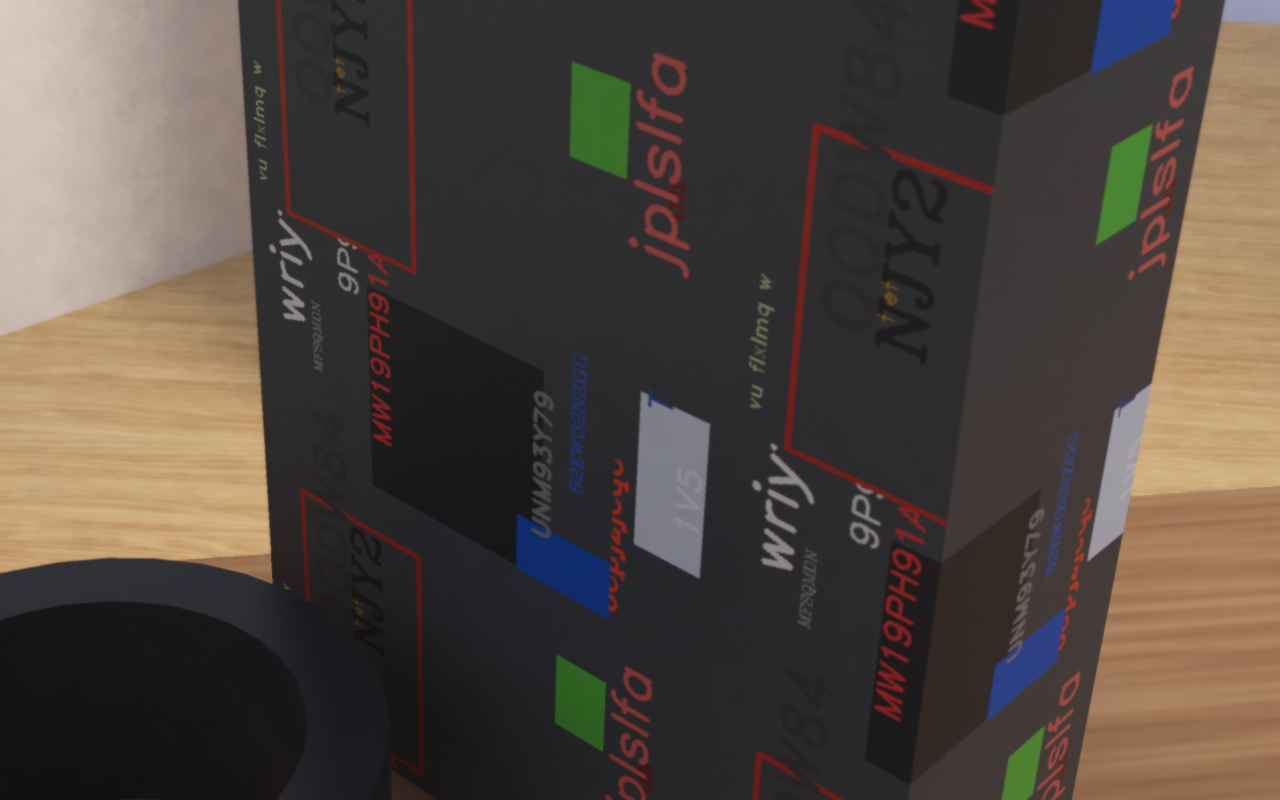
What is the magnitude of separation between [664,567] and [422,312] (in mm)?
61

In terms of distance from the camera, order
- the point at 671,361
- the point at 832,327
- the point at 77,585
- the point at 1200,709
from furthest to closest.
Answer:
the point at 1200,709, the point at 77,585, the point at 671,361, the point at 832,327

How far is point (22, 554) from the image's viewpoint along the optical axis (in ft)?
9.69

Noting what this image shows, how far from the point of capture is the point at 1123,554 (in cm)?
50.3

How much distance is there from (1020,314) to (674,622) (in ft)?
0.29

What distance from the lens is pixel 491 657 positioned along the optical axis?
38.9 cm

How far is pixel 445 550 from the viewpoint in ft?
1.26

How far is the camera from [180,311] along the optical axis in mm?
3563

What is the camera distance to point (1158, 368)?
353.3cm

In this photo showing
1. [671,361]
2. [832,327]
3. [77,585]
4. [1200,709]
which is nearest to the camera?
[832,327]

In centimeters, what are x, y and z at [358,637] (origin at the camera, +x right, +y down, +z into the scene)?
(-5.5, 4.6, 41.6)

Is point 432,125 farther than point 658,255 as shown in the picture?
Yes

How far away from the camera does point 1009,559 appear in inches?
12.80

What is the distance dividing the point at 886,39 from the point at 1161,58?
0.05 metres

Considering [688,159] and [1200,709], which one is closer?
[688,159]

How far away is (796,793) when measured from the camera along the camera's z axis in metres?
0.35

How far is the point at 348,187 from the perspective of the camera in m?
0.36

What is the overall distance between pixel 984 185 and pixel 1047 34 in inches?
0.82

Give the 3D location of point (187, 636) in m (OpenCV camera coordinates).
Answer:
(-0.084, 0.044, 0.394)

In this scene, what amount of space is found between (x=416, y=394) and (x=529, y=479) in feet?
0.09

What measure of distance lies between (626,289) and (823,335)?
0.04 metres

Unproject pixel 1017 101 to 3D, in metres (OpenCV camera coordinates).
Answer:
(0.048, -0.038, 0.272)
